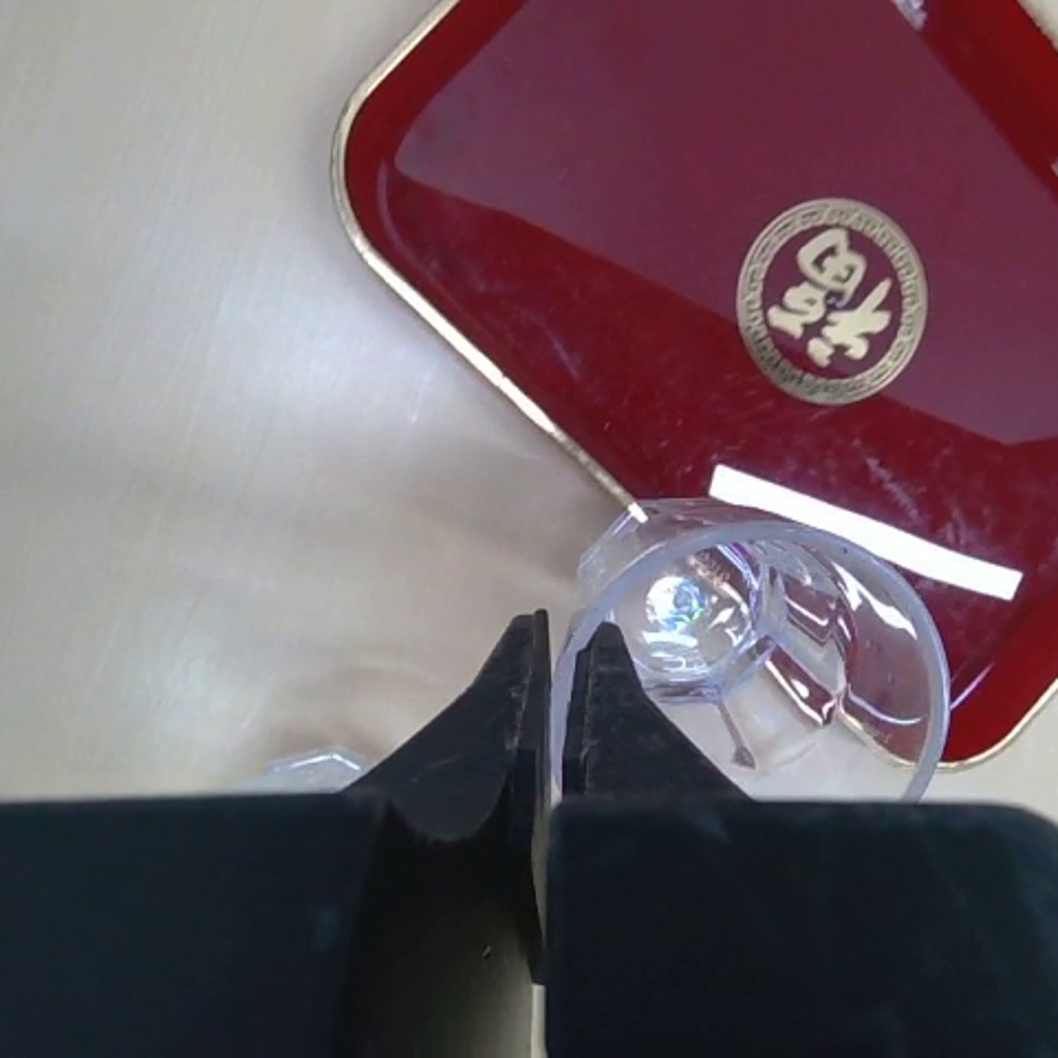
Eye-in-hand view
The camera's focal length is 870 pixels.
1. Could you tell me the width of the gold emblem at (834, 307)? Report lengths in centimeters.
5.5 cm
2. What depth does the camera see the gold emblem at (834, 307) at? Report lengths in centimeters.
23.7 cm
